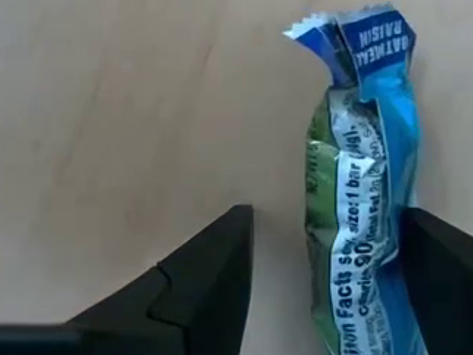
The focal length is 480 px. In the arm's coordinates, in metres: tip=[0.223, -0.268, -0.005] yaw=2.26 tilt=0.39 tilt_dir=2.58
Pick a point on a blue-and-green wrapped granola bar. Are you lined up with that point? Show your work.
Blue-and-green wrapped granola bar: at (360, 189)
Going straight down, the gripper lands at: (334, 233)
Error right in the image: about -0.004 m
Error up in the image: about 0.017 m
Image right, in the arm's axes = (cos(yaw), sin(yaw)) = (cos(2.26), sin(2.26)) = (-0.636, 0.772)
Image up, in the arm's axes = (-sin(yaw), cos(yaw)) = (-0.772, -0.636)
Move = error right * image right + error up * image up = -0.004 * (-0.636, 0.772) + 0.017 * (-0.772, -0.636) = (-0.011, -0.014) m
New position = tip + move = (0.223, -0.268) + (-0.011, -0.014) = (0.212, -0.282) m
Distance to move = sqrt((-0.011)^2 + (-0.014)^2) = 0.018 m
Lined up (within 0.02 m)? 0.018 < 0.02, so yes
